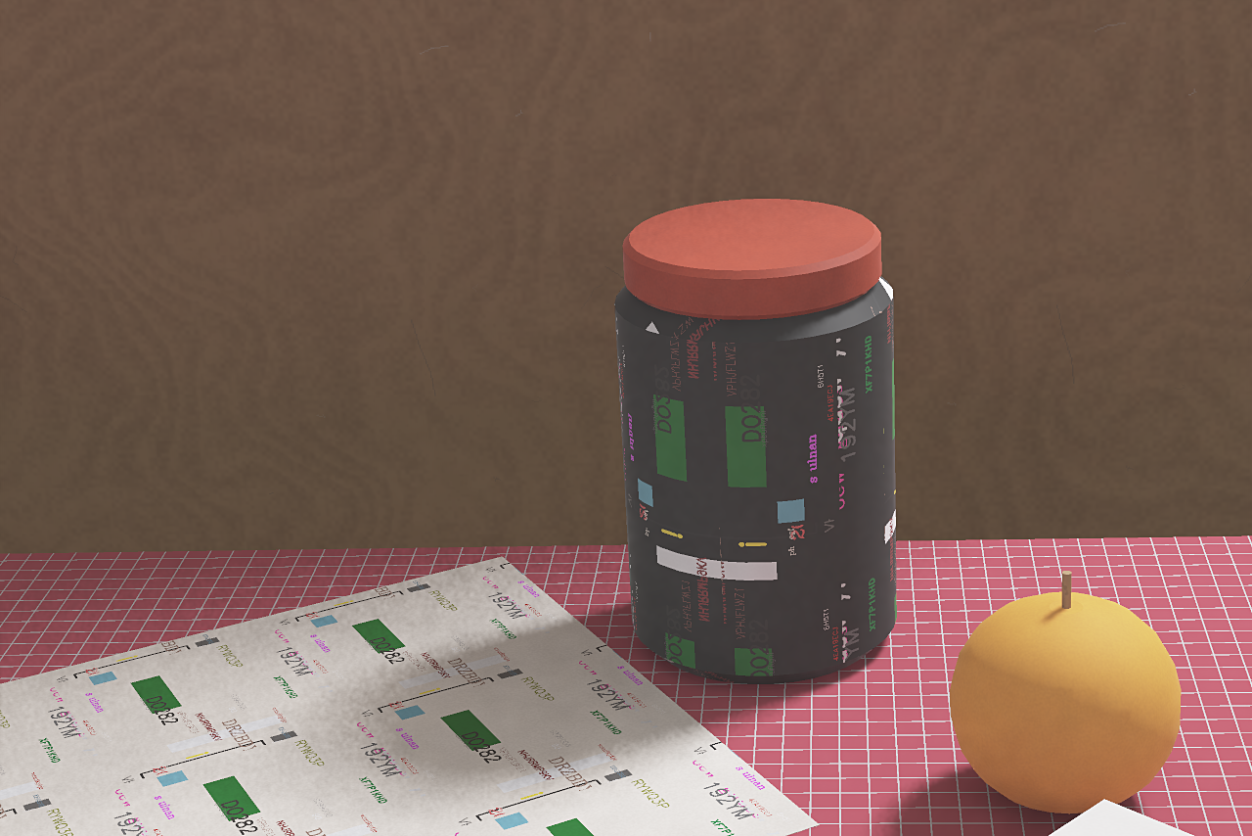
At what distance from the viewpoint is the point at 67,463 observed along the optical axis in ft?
3.157

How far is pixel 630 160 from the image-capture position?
89.7 cm

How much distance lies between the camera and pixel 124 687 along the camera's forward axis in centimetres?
74.4

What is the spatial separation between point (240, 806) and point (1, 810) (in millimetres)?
69

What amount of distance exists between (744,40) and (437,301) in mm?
158

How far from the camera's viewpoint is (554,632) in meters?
0.765

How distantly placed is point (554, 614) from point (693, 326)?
137mm

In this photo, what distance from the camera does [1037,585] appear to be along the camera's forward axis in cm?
77.9

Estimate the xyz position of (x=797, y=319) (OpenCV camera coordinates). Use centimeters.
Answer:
(4.9, -2.8, 68.2)

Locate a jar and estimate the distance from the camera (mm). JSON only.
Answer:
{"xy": [758, 438], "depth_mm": 689}

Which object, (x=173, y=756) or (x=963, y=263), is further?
(x=963, y=263)

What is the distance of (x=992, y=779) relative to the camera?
635 mm

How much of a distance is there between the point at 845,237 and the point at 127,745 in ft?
0.860

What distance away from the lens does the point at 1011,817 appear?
645mm

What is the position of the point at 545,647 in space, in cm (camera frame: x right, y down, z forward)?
(-2.6, 7.3, 75.5)

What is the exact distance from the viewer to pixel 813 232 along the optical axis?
0.708 metres

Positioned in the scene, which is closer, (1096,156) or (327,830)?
(327,830)

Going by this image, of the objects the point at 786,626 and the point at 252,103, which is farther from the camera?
the point at 252,103
